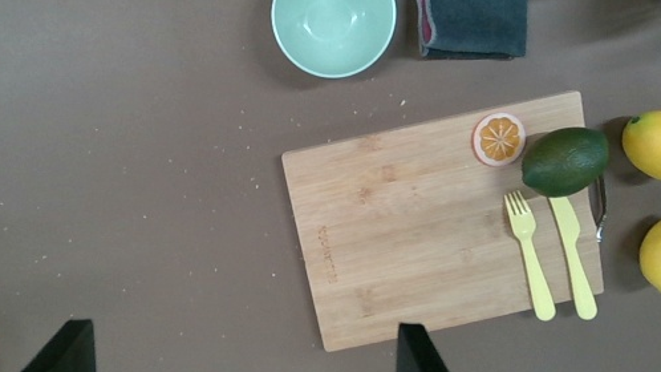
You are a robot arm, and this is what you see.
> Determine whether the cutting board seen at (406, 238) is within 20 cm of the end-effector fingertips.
nope
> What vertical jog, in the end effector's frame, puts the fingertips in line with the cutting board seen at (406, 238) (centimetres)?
down by 9 cm
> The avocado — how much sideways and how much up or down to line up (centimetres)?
right by 29 cm, then up by 1 cm
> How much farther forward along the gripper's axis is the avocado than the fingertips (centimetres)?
33 cm
